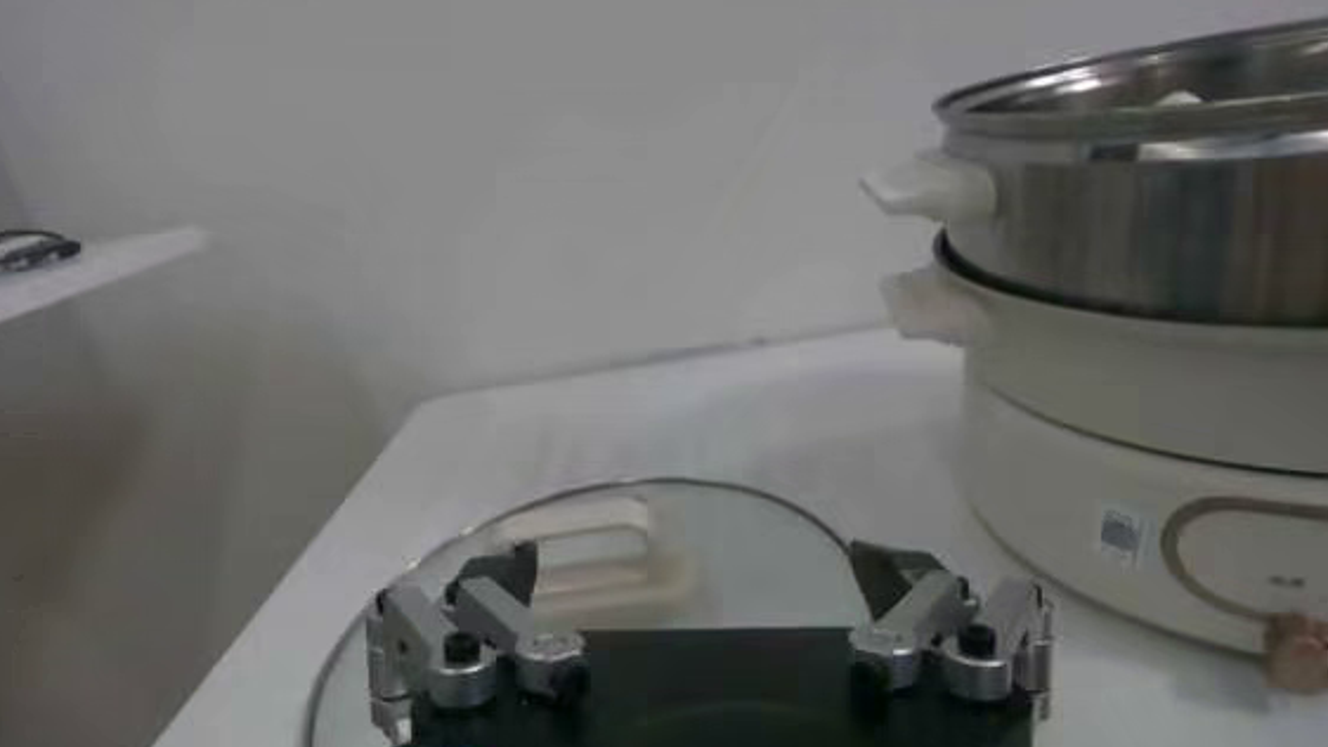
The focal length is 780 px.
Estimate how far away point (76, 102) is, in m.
0.689
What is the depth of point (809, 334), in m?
0.736
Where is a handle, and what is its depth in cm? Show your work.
Position in the image: (939, 190)
Opposite edges: (863, 187), (993, 187)
Apparent size = 993 - 863 = 130 px
Physical size: about 5.8 cm
Distance = focal length * physical size / apparent size = 780 * 5.8 / 130 = 34.8 cm
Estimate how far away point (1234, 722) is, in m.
0.285
